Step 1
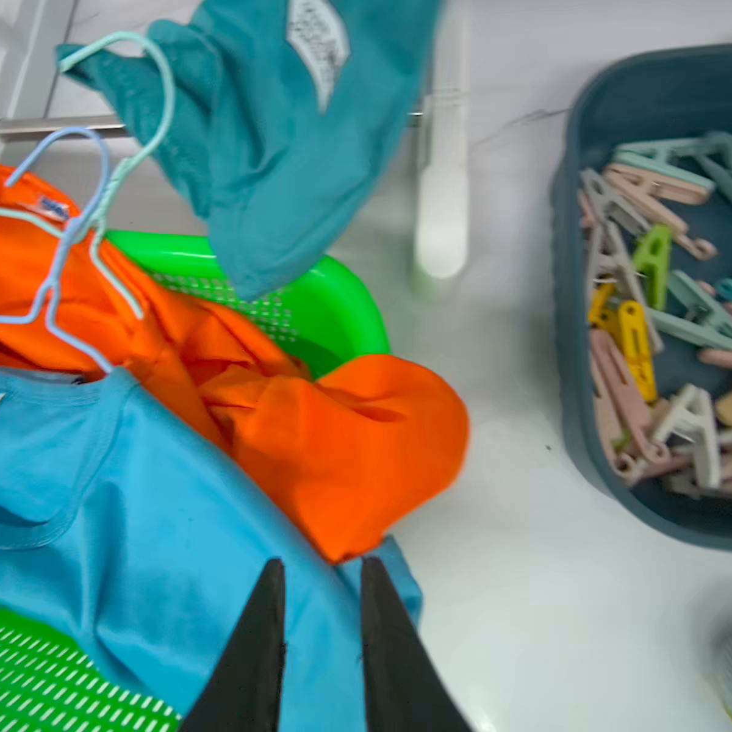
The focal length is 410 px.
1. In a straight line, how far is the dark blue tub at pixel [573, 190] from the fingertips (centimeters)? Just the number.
23.0
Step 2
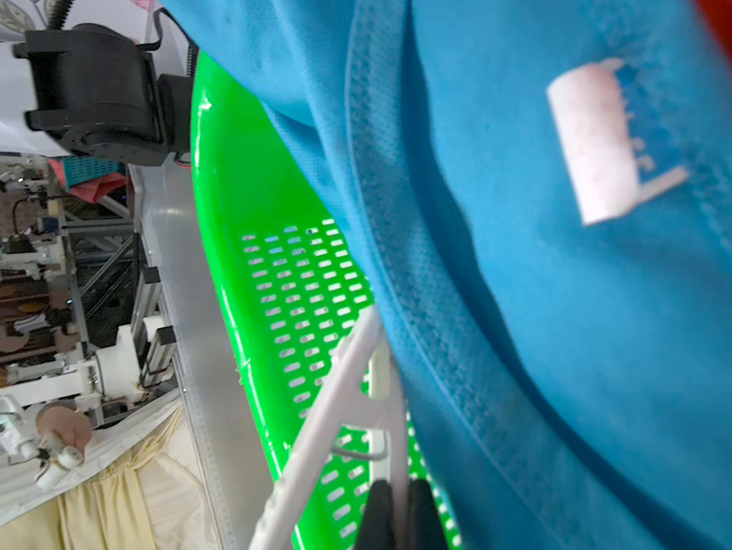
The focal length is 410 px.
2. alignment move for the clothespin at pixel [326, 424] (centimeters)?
left by 1.5 / up by 2.3
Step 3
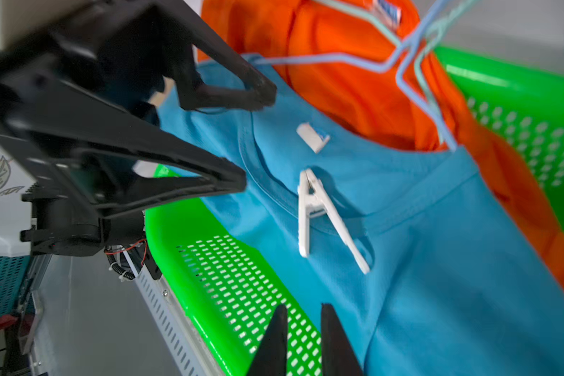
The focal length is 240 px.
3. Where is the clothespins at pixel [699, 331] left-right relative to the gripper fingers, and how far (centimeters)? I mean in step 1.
right by 22.1
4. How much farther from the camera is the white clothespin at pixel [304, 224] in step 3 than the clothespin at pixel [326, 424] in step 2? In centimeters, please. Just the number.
7.6
